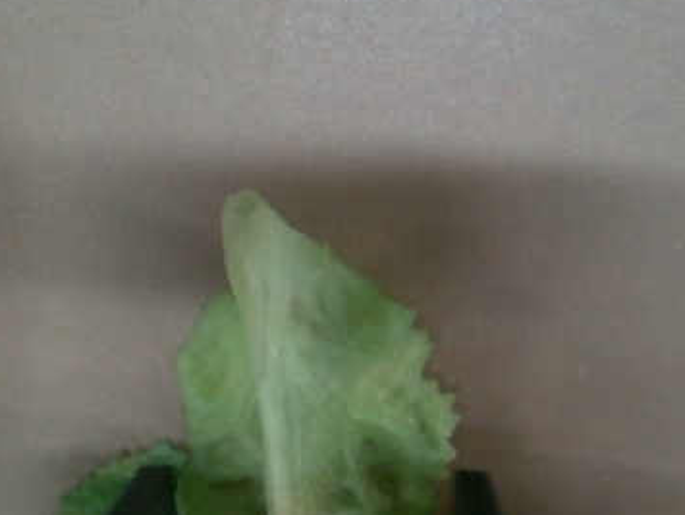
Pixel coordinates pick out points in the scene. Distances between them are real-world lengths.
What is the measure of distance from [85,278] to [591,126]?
115 millimetres

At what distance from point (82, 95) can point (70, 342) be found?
0.183ft

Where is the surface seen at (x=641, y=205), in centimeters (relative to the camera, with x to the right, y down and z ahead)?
(6.4, -1.1, 15.7)

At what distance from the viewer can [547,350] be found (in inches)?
6.50

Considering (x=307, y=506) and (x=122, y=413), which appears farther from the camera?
(x=122, y=413)

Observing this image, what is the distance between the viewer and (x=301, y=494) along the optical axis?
149 mm

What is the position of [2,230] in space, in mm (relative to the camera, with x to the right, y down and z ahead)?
(-76, -6, 168)

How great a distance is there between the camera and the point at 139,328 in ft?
0.561

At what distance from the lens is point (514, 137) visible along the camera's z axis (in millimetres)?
156

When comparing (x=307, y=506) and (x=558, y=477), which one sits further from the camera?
(x=558, y=477)

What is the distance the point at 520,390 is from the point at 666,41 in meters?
0.081

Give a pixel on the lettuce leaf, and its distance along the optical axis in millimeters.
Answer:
[303,446], 146 millimeters

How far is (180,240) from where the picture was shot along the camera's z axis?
0.544 feet

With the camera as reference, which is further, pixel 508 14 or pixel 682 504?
pixel 682 504

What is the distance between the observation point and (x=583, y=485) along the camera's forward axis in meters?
0.171

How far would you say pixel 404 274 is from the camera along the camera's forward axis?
164mm

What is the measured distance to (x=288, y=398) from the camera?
14.2 centimetres

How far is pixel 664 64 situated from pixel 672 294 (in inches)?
1.94
